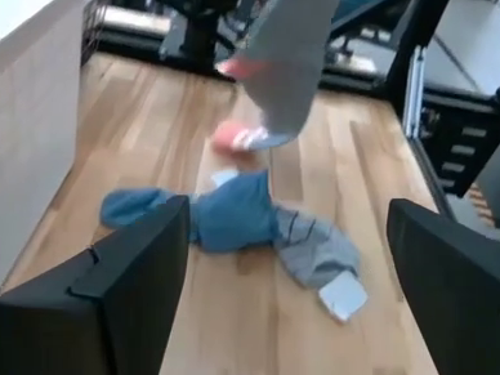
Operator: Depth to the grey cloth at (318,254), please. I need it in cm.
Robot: 42.6
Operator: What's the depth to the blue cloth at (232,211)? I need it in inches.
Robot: 16.8
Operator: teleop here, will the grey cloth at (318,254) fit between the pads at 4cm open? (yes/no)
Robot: no
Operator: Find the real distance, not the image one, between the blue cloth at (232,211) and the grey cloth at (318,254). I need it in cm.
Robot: 9.8
